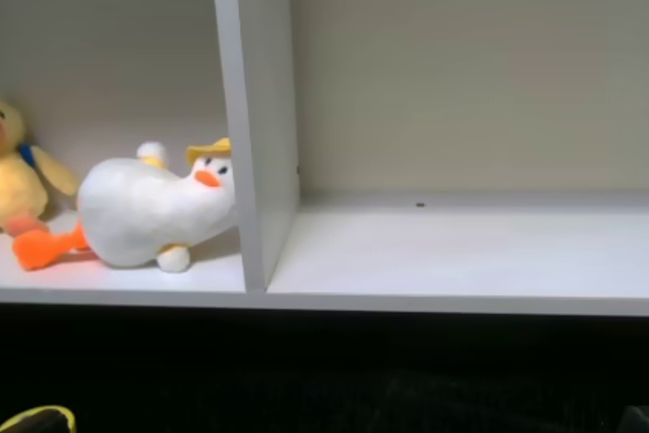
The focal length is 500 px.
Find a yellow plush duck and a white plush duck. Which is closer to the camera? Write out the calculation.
Yellow plush duck: at (2, 190), depth ≈ 41.6 cm
White plush duck: at (152, 211), depth ≈ 33.2 cm
Depths: 33.2 < 41.6
Closer: white plush duck
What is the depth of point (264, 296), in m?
0.323
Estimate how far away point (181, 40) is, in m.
0.423
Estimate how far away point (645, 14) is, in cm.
40.9
